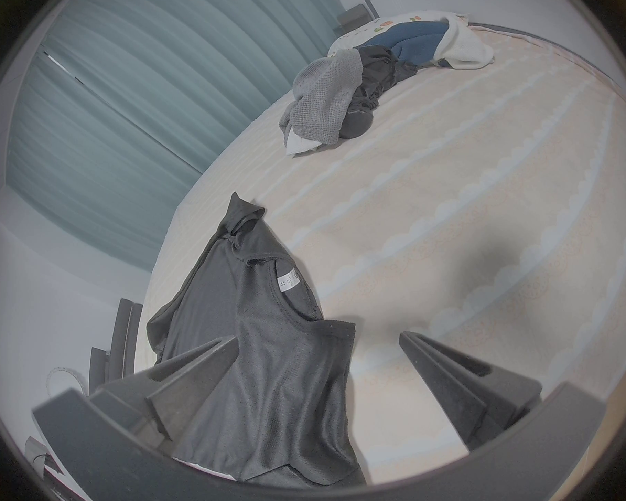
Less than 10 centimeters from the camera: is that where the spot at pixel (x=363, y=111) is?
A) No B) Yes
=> A
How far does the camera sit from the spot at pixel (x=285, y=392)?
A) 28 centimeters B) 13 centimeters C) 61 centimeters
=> B
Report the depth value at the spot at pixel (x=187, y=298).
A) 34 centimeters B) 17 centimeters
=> A
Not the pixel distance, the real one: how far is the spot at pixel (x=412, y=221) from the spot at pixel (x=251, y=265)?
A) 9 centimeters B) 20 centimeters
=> B
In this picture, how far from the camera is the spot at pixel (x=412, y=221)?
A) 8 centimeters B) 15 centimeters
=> B
